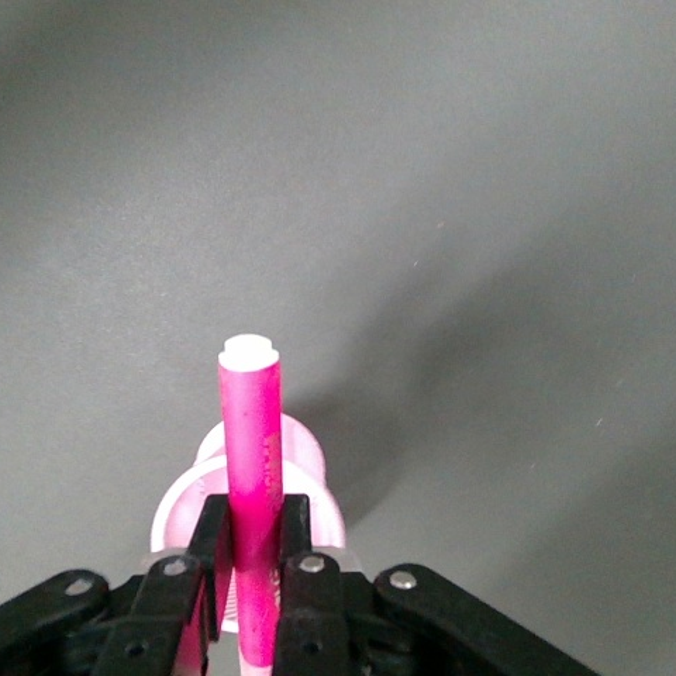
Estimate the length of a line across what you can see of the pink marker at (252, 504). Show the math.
True size ≈ 1.4 cm
Edge pixels: (230, 506), (281, 503)
Size in the image = √((281 − 230)² + (506 − 503)²) = 51 px
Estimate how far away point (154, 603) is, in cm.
10.4
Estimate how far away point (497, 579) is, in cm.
35.6
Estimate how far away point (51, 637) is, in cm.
10.0
